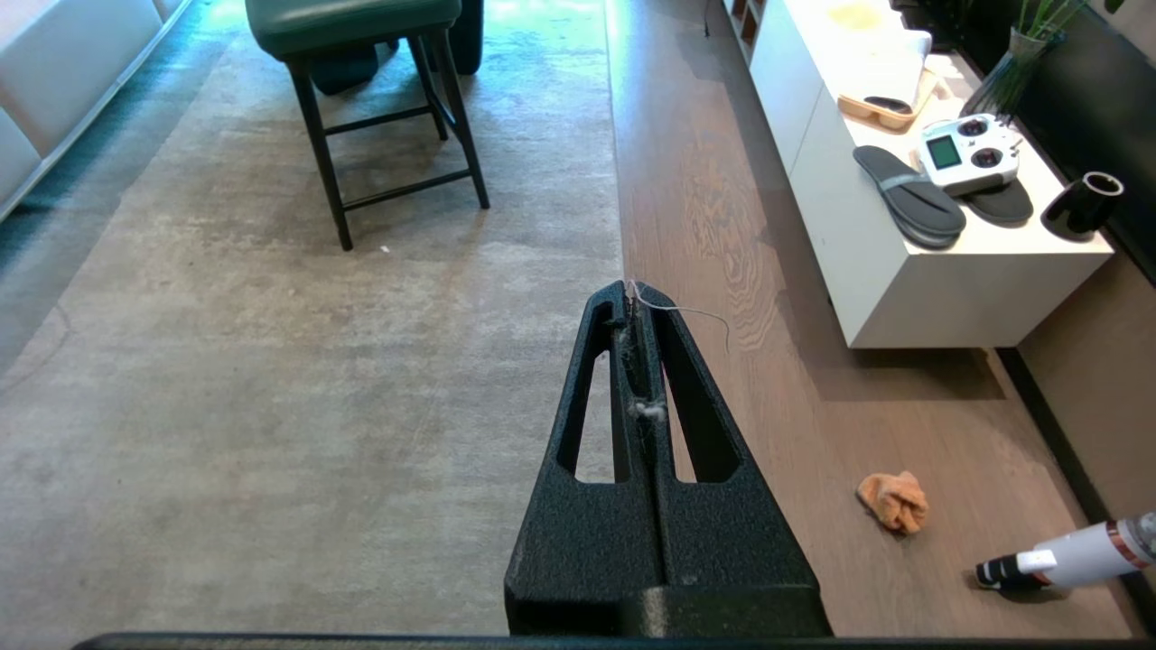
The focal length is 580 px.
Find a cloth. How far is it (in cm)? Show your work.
Position in the image: (893, 502)
Edges: (875, 518), (918, 480)
Size in the image = sqrt((918 - 875)^2 + (518 - 480)^2) = 57 px
Actual size ≈ 11.0 cm
Distance from the camera = focal length * actual size / size in the image = 580 * 11.0 / 57 = 111.9 cm
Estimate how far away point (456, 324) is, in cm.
144.6
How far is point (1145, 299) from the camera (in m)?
1.05
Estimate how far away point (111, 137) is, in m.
1.91
